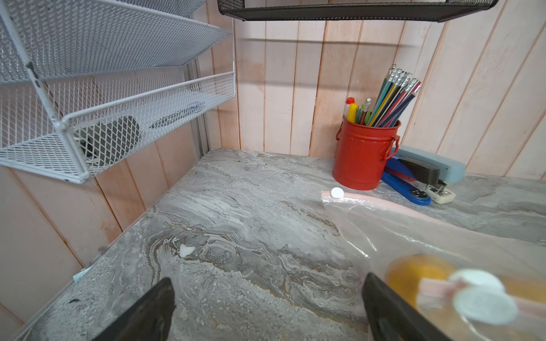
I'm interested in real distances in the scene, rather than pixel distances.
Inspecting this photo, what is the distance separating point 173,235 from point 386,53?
475 millimetres

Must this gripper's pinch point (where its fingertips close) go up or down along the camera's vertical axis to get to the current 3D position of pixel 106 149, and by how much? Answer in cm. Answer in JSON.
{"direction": "up", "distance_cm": 7.1}

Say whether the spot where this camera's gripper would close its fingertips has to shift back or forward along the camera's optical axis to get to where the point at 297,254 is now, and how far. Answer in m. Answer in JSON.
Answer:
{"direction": "forward", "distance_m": 0.151}

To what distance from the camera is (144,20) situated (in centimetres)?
18.2

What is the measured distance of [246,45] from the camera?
40.0 cm

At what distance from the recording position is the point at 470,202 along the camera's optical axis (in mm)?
331

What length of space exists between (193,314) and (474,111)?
57.0 cm

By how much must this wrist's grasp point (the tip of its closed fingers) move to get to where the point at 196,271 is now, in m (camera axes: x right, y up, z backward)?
(-0.086, -0.058, -0.133)

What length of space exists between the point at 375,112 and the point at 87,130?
0.366 meters

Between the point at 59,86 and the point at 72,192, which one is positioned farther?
the point at 72,192

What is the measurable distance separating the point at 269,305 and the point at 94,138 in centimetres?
21.4

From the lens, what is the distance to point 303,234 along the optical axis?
273mm

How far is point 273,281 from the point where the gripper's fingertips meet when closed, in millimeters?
139

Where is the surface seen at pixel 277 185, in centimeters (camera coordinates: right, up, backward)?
(1.9, -2.1, -36.8)

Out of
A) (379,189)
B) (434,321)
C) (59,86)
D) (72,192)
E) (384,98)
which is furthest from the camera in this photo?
(379,189)

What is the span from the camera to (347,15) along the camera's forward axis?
0.894 ft

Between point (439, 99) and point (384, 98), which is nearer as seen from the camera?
point (384, 98)

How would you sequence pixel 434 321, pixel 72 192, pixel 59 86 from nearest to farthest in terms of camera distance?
pixel 434 321 < pixel 59 86 < pixel 72 192

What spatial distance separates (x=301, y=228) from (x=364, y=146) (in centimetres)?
16.5

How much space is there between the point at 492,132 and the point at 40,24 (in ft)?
2.181

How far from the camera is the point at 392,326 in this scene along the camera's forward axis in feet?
0.238

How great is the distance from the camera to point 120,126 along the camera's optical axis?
0.599ft

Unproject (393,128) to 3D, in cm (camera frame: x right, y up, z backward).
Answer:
(19.5, 6.7, -29.7)

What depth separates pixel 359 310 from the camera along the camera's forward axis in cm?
19.4

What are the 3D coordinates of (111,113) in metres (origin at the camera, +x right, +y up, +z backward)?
(-0.143, 0.052, -0.175)

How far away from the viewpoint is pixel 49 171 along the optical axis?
16.0 cm

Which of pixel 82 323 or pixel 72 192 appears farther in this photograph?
pixel 72 192
